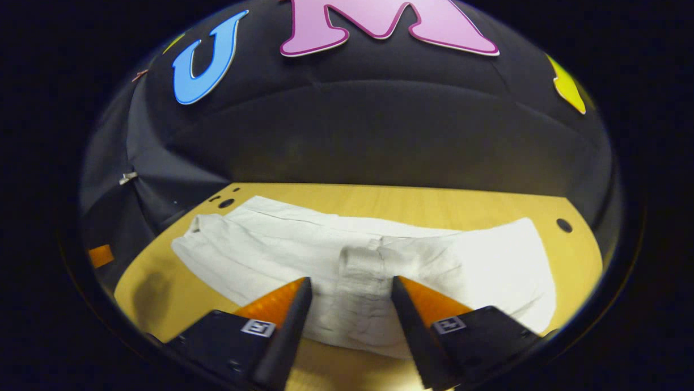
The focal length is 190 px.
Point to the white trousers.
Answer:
[348,265]

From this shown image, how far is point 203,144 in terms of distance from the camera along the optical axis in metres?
0.447

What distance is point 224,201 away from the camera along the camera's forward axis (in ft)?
1.482

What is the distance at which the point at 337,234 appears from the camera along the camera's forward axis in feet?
0.857

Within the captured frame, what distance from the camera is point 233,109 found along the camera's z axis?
32.8 centimetres

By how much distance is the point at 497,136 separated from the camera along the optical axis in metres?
0.239

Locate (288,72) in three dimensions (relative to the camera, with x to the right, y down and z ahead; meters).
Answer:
(-0.110, -0.264, 0.254)

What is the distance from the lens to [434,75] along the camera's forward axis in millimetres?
208

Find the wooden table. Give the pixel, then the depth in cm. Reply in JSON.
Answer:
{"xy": [439, 205], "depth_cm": 31.6}

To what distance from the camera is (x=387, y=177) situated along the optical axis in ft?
1.269

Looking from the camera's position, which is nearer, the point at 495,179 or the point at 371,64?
the point at 371,64

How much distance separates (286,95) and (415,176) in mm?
328

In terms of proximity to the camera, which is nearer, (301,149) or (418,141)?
(418,141)

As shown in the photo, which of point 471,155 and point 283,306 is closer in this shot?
point 283,306

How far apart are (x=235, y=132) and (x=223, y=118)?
6.2cm

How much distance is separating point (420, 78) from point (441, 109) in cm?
7.0

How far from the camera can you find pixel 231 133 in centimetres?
38.3

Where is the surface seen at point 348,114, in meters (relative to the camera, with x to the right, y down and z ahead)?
(0.003, -0.169, 0.302)

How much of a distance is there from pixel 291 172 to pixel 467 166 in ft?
1.352
